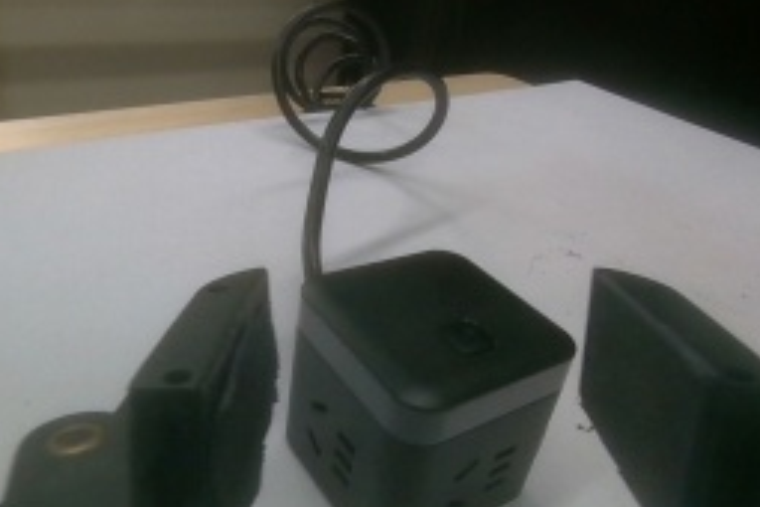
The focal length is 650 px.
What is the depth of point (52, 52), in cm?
138.0
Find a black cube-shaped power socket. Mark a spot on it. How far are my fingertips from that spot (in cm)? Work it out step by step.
Where the fingertips would meet: at (422, 320), depth: about 11.4 cm
Black cube-shaped power socket: at (430, 368), depth: about 15.4 cm
Forward = object depth - fingertip depth = 15.4 - 11.4 = 4.0 cm
Right of the fingertips: about 0.6 cm
Down from the fingertips: about 1.4 cm
Straight-line distance = sqrt(forward^2 + right^2 + down^2) = sqrt(4.0^2 + 0.6^2 + 1.4^2) = 4.3 cm
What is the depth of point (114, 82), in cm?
150.4
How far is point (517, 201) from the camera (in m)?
0.388
